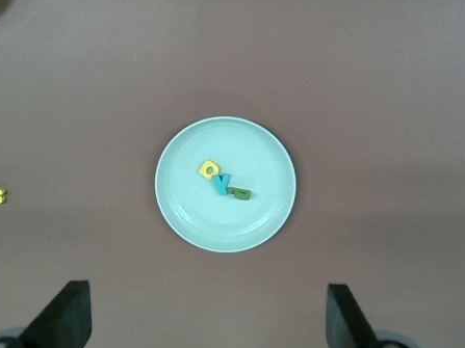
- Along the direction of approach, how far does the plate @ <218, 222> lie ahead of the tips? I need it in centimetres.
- Approx. 42.8 cm.
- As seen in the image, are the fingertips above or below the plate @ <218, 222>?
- Below.
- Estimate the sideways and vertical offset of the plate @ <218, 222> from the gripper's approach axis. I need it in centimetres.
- 1.5 cm left and 10.5 cm down.
